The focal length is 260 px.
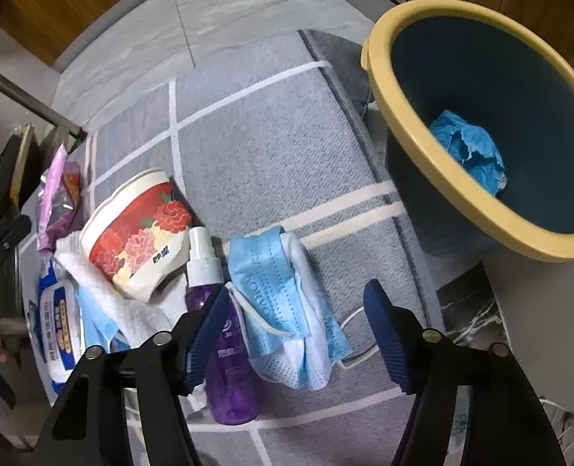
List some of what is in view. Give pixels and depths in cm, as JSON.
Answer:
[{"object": "purple spray bottle", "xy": [230, 363], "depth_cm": 13.0}, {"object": "blue crumpled wad", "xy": [468, 153], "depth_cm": 24.4}, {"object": "yellow-rimmed blue bin", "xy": [504, 124], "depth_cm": 22.2}, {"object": "red flowered cup", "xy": [139, 231], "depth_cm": 15.2}, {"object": "grey rug", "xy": [263, 156], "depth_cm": 17.0}]

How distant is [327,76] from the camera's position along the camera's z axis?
0.17 meters

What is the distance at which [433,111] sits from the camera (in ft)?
0.91

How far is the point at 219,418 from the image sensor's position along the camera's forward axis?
12.2 centimetres

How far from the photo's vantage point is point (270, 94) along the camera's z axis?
177mm

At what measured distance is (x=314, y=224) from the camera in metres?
0.16

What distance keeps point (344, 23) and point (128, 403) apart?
2.527 ft

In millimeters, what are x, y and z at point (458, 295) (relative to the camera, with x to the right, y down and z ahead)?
(270, 102, 329)

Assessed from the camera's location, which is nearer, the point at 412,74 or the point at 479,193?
the point at 479,193

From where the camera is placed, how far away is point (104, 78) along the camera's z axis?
1.981 feet

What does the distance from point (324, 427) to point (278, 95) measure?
0.24 m

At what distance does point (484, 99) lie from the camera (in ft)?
0.73

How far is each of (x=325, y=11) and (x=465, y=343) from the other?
789 millimetres

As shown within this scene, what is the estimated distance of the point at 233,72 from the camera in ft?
0.62

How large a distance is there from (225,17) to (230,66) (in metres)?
0.59

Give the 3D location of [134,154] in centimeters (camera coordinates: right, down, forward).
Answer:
(-14.4, -7.2, 20.0)

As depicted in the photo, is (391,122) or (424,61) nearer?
(391,122)

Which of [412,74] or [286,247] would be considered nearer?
[286,247]
